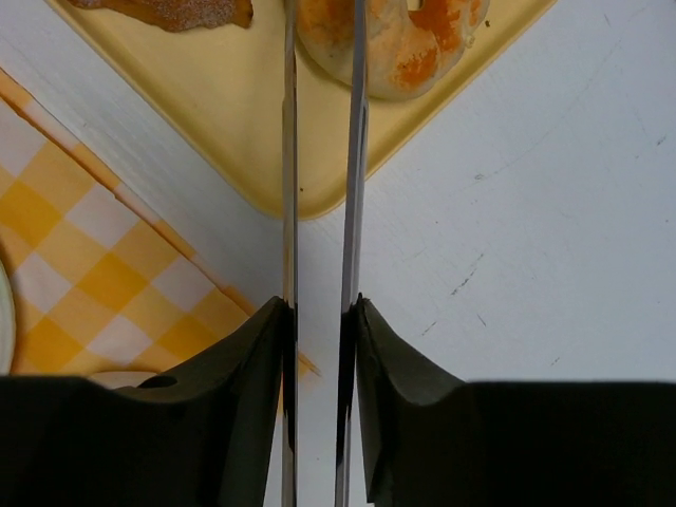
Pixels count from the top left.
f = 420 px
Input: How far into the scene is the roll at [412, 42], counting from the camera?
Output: 181 millimetres
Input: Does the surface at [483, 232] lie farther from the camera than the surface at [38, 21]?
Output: yep
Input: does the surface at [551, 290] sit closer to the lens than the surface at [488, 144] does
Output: nope
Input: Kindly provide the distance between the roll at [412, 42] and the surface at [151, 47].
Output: 121 millimetres
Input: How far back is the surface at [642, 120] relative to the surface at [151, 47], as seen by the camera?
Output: 70 millimetres
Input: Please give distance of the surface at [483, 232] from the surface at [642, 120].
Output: 126 millimetres
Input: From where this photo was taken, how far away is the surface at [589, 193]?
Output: 269 millimetres
